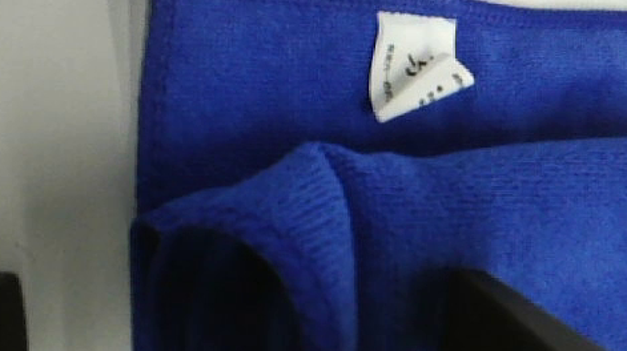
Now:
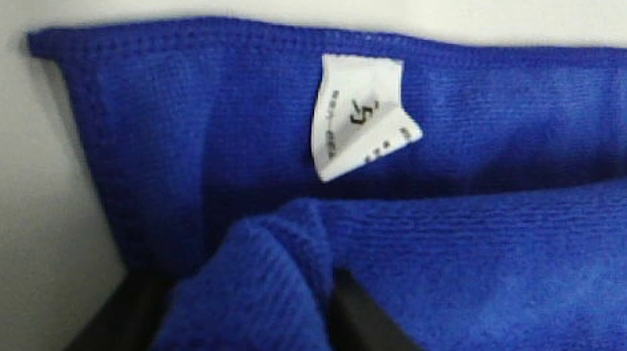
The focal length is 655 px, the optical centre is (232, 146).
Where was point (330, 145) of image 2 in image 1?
[388, 94]
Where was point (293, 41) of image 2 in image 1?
[350, 0]
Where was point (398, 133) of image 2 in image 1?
[451, 78]
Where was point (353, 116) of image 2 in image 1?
[409, 68]
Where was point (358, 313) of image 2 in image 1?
on the gripper
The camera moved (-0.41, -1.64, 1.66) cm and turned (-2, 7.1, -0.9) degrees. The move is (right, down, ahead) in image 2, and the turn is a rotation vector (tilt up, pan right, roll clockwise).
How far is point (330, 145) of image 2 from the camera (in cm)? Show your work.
Match in image 1: (388, 94)
Lens distortion: small
Corrected for the turn = (388, 94) rotated by (2, -7.1, 0.9) degrees = (306, 74)
Disparity in y = 74 - 145 = -71 px
Pixels from centre = 74 - 146 = -72 px
Depth = (focal length × move down - pixels from centre × move ahead) / disparity = (655 × (-1.64) - (-72) × 1.66) / (-71) = (-1074.2 - (-119.52)) / (-71) = -954.68 / (-71) = 13.4 cm
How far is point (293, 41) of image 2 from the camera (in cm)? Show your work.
Match in image 1: (350, 0)
Lens distortion: small
Corrected for the turn = (350, 0) rotated by (2, -7.1, 0.9) degrees = (271, -21)
Disparity in y = -21 - 41 = -62 px
Pixels from centre = -21 - 146 = -167 px
Depth = (focal length × move down - pixels from centre × move ahead) / disparity = (655 × (-1.64) - (-167) × 1.66) / (-62) = (-1074.2 - (-277.22)) / (-62) = -796.98 / (-62) = 12.9 cm
